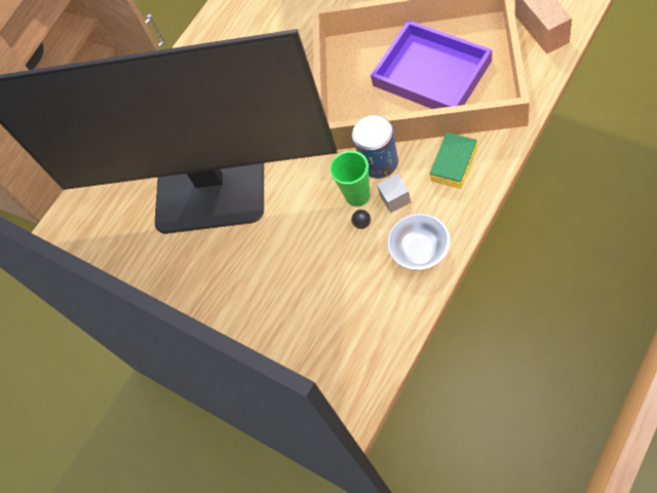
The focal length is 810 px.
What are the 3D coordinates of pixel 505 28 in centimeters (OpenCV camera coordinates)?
(36.2, -44.5, 164.4)

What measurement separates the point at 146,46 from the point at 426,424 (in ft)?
4.308

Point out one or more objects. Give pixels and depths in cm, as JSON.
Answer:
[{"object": "block", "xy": [394, 193], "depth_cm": 147.6}, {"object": "ball", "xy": [360, 219], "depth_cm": 147.6}, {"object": "tray", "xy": [431, 67], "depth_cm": 163.3}, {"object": "bowl", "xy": [418, 241], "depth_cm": 146.8}]

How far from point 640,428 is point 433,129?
0.863 metres

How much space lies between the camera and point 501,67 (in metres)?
1.604

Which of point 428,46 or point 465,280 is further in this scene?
point 465,280

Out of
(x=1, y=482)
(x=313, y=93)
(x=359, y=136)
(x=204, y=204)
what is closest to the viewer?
(x=313, y=93)

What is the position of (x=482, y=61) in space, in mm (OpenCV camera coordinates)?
(302, -363, 1577)

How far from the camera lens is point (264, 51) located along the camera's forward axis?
48.73 inches

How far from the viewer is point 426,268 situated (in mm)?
1415

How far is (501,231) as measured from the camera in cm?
218.9

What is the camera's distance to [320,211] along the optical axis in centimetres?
154.0

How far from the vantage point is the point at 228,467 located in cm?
204.5

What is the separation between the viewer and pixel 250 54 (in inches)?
48.94

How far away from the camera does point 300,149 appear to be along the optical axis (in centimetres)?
147.8

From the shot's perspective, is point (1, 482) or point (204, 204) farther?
point (1, 482)

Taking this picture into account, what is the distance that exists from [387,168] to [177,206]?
420 mm

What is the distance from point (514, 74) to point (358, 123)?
13.02 inches
